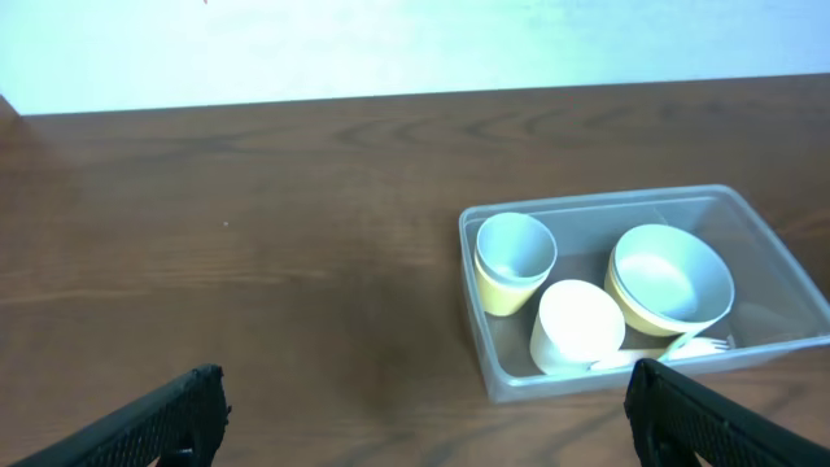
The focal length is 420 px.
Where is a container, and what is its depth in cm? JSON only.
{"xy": [776, 323], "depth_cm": 41.8}
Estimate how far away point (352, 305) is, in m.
0.477
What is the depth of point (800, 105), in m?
0.710
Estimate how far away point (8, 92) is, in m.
0.635
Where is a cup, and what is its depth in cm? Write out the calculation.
Pixel: (514, 240)
Edges: (475, 264), (553, 264)
Apparent span = 553 − 475 = 78 px
Real span ≈ 7.2 cm
Distance = focal length × real span ÷ apparent span = 420 × 7.2 ÷ 78 = 38.8 cm
